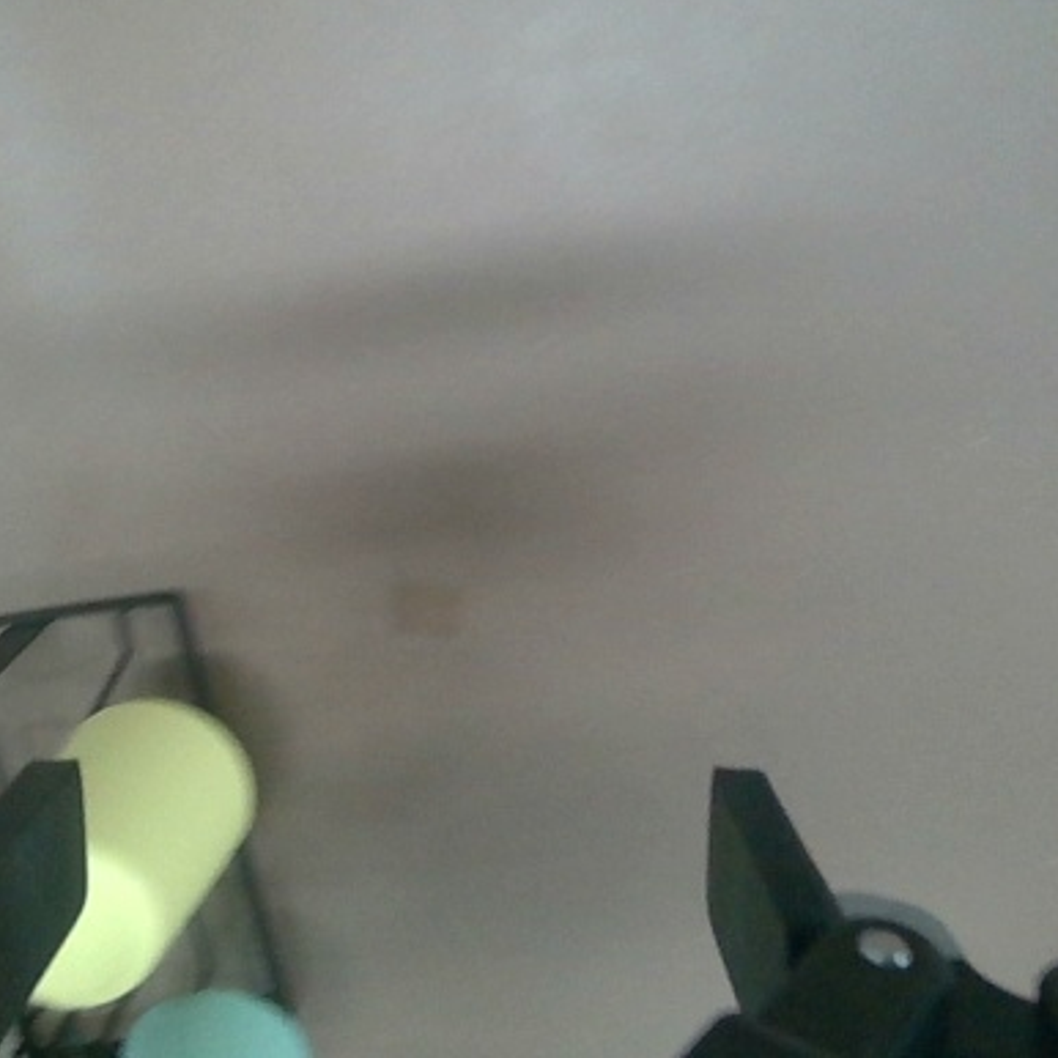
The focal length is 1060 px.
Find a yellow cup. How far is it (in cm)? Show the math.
Pixel: (171, 790)
Edges: (133, 987), (169, 702)
Apparent size = sqrt((169 - 133)^2 + (987 - 702)^2) = 287 px
Real size ≈ 10.0 cm
Depth = focal length * real size / apparent size = 1060 * 10.0 / 287 = 36.9 cm
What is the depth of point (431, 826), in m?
0.481
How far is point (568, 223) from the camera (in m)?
0.420
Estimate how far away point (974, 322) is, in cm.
42.0
